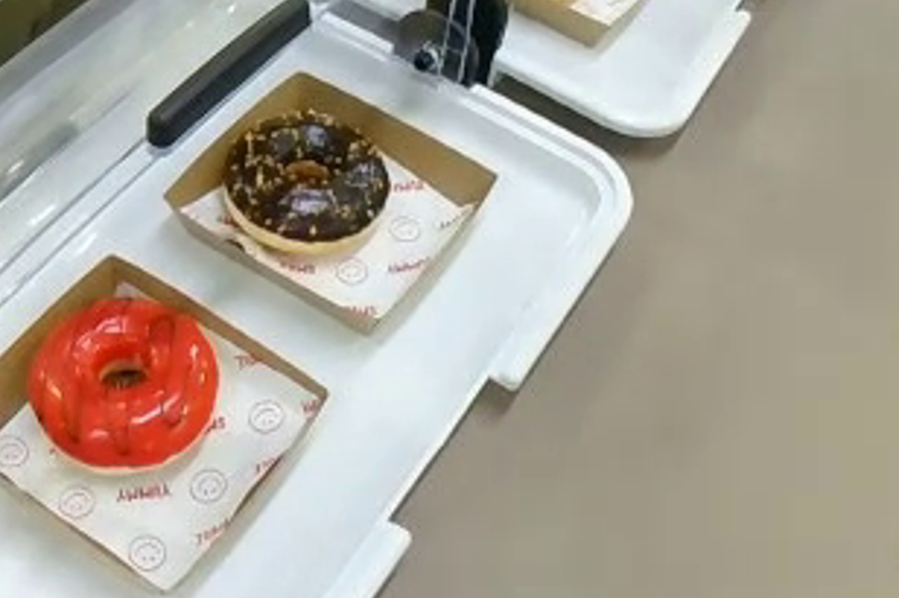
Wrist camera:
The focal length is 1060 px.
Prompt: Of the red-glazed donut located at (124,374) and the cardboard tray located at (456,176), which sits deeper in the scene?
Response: the cardboard tray

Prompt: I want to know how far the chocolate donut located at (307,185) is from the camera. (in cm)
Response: roughly 57 cm

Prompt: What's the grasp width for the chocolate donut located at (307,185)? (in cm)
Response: roughly 9 cm

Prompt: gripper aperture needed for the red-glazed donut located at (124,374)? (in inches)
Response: roughly 4 in

